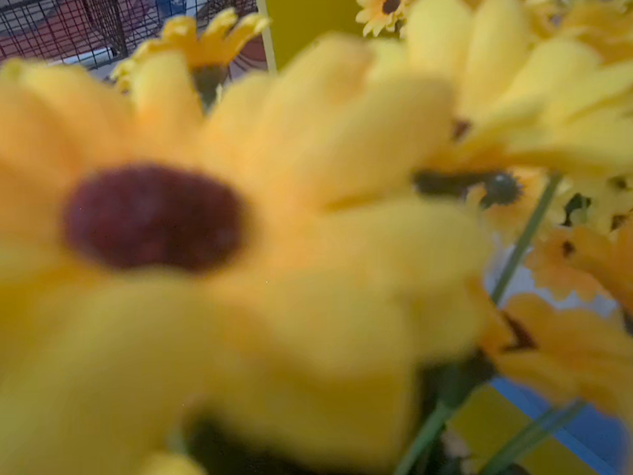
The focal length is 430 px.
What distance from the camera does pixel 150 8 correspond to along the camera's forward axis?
0.429 metres

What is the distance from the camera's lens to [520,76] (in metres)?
0.080

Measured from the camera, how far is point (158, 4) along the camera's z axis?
42.5cm

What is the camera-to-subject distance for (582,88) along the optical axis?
75 millimetres

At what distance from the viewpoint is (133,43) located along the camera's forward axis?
445 mm
